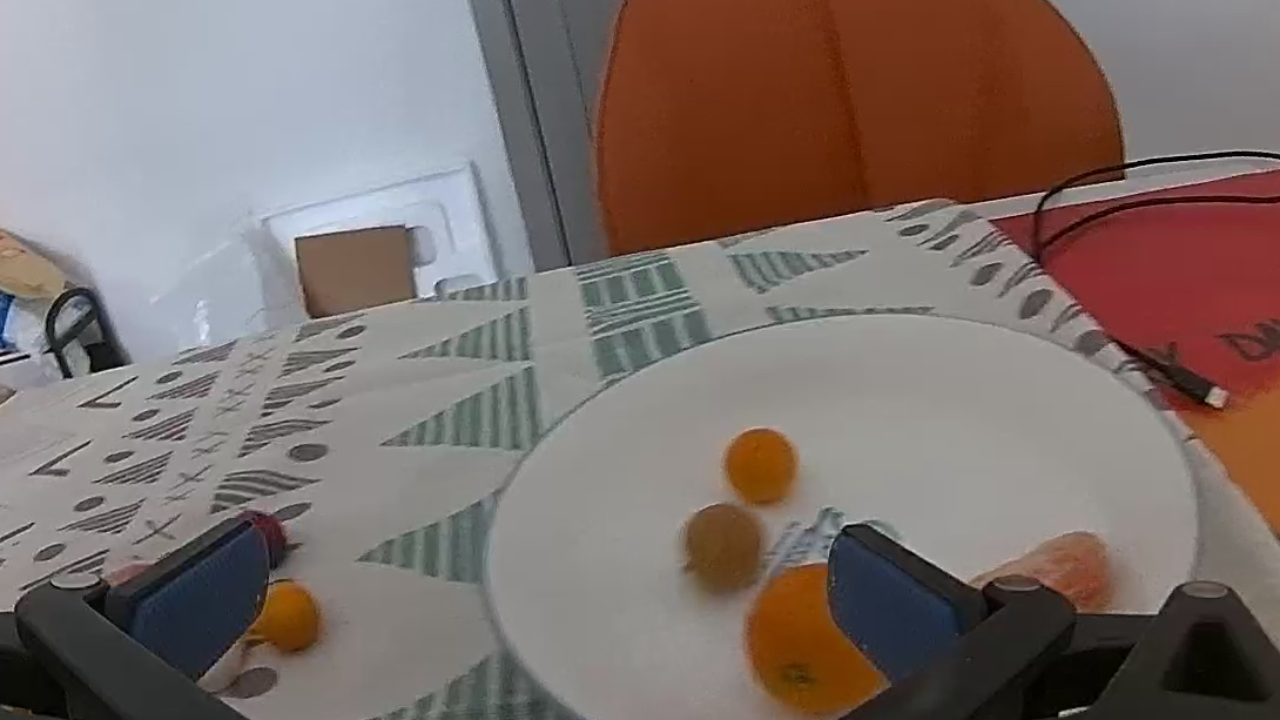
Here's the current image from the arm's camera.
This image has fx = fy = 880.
To centre the white plate at (984, 442) by trimming the frame, which side should I trim, right or left? -> Left.
Is less or more of the white plate at (984, 442) found on the photo's left half than on its right half? -> Less.
